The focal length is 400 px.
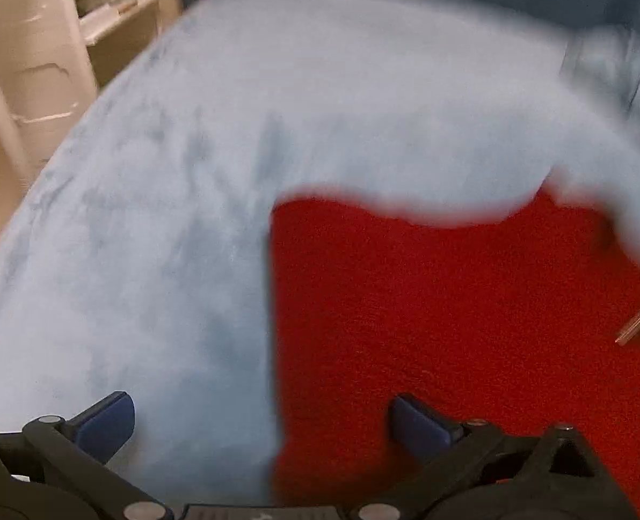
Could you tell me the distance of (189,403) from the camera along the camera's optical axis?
182mm

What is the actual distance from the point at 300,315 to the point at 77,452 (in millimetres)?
128

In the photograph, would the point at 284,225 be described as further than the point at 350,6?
No

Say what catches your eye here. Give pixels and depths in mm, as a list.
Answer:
- pale blue blanket [168,209]: 274 mm
- red knit sweater [464,344]: 187 mm

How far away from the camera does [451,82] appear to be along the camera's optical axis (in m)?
0.516

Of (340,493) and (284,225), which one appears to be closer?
(340,493)

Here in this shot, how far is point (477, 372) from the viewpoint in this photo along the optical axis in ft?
0.582

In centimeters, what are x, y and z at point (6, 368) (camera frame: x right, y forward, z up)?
(-18.7, 17.8, -6.1)

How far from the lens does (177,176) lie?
0.982 feet

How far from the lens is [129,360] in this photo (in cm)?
19.3

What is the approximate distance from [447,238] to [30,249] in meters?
0.293

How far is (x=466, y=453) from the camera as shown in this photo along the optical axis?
0.265ft

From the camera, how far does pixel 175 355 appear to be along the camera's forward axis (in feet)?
0.652

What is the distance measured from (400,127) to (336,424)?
329 mm

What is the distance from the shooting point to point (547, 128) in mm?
469

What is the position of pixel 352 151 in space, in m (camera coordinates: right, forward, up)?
(0.031, 0.353, 0.099)

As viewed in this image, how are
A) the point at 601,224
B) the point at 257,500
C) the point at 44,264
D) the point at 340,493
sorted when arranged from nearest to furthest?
the point at 340,493 → the point at 257,500 → the point at 44,264 → the point at 601,224

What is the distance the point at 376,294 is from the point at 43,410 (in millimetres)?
189
